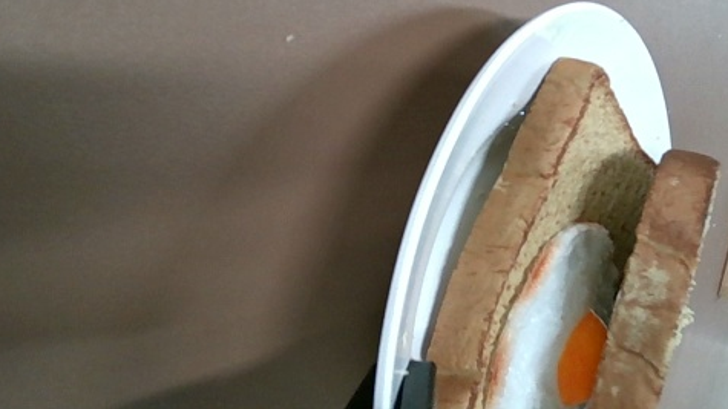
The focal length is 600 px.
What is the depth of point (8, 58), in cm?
9.7
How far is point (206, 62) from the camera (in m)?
0.125
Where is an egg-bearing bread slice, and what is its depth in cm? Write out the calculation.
Location: (665, 305)
Edges: (613, 306), (686, 327)
Size in pixels = sqrt((686 - 613)^2 + (327 - 306)^2) = 76 px
Physical size ≈ 2.1 cm
Depth = focal length * physical size / size in pixels = 600 * 2.1 / 76 = 16.6 cm
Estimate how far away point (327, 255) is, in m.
0.165
